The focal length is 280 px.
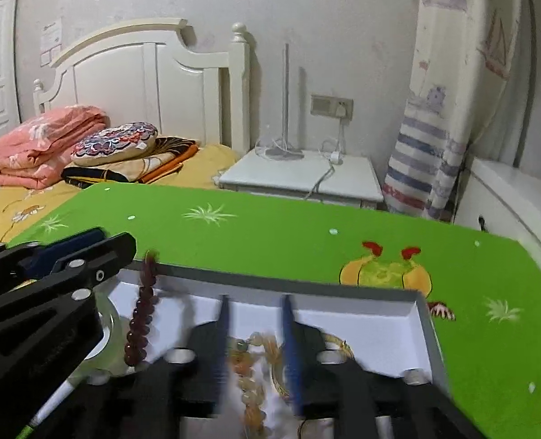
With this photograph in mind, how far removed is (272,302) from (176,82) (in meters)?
1.219

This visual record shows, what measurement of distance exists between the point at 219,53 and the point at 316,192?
74.0cm

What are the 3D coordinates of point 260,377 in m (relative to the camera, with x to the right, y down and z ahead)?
(-0.006, 0.107, 0.167)

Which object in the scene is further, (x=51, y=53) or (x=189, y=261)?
(x=51, y=53)

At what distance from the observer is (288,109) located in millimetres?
1122

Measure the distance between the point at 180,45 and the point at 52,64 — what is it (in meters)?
0.980

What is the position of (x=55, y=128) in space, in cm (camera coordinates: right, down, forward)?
(-97.9, -44.3, 94.8)

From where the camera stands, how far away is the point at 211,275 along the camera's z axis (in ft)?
0.726

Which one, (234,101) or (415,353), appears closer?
(415,353)

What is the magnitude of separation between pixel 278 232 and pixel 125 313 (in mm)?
195

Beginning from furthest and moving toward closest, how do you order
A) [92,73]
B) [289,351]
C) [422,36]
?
[92,73], [422,36], [289,351]

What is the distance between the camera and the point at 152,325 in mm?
199

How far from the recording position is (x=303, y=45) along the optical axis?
3.196 feet

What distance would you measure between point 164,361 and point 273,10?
125.4cm

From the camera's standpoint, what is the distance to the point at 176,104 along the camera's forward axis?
1.175 meters

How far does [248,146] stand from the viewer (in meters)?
1.216

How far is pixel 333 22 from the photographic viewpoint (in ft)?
2.943

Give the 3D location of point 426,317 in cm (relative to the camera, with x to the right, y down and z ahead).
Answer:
(12.1, 7.3, 17.9)

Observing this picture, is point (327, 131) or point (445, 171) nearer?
point (445, 171)

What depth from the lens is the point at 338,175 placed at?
0.926m

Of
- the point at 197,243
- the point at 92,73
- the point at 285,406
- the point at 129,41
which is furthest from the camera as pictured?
the point at 92,73

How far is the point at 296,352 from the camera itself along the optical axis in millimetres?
79

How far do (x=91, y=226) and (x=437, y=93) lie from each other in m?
0.918
